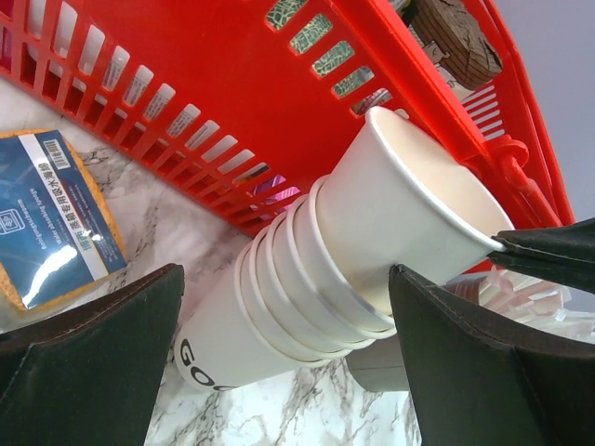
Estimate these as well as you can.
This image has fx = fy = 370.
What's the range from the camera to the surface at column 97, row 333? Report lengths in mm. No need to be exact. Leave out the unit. 87
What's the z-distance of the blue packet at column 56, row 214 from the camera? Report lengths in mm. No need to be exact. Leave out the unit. 221
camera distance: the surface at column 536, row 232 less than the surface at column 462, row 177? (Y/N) Y
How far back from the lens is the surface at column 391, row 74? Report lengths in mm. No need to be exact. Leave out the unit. 166
